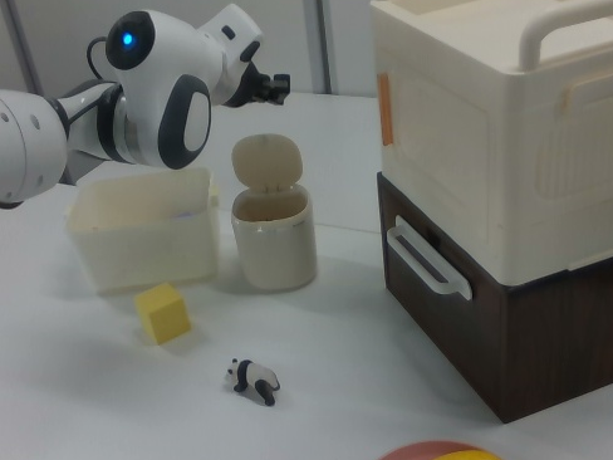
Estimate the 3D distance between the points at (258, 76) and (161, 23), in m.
0.212
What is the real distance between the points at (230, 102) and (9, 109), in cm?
39.6
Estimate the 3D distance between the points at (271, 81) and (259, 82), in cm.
2.6
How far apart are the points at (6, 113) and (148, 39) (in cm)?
22.3
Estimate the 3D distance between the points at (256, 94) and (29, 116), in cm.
44.0
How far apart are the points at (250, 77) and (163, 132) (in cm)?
19.8
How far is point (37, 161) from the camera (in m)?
0.706
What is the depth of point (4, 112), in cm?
68.5
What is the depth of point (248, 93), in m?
1.043
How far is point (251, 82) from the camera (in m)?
1.039
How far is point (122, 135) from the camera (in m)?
0.910
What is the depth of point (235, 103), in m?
1.049
